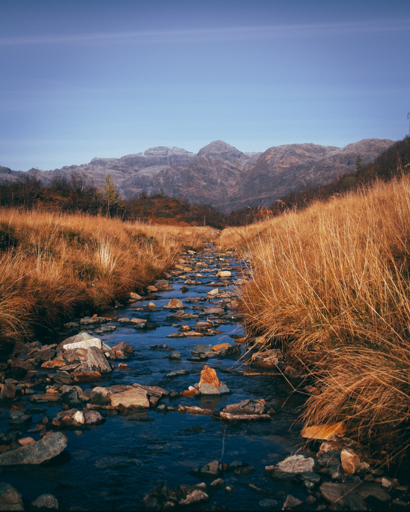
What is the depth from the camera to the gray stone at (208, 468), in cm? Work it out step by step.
Opposite edges: (195, 474), (222, 463)
True size across the line of sight ≈ 17.7 cm
Size in pixels = sqrt((222 - 195)^2 + (474 - 463)^2) = 29 px
Focal length ≈ 340 px
Distance = focal length * true size / size in pixels = 340 * 17.7 / 29 = 207.5 cm
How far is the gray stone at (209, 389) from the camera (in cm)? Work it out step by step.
Opposite edges: (199, 390), (219, 391)
True size across the line of sight ≈ 19.0 cm
Size in pixels = sqrt((219 - 199)^2 + (391 - 390)^2) = 20 px
Distance = focal length * true size / size in pixels = 340 * 19.0 / 20 = 323.0 cm
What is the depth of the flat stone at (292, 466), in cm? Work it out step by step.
Opposite edges: (271, 475), (317, 462)
True size across the line of sight ≈ 29.6 cm
Size in pixels = sqrt((317 - 271)^2 + (475 - 462)^2) = 48 px
Distance = focal length * true size / size in pixels = 340 * 29.6 / 48 = 209.7 cm
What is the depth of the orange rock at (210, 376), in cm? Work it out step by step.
Opposite edges: (205, 366), (220, 385)
True size across the line of sight ≈ 24.7 cm
Size in pixels = sqrt((220 - 205)^2 + (385 - 366)^2) = 24 px
Distance = focal length * true size / size in pixels = 340 * 24.7 / 24 = 349.9 cm
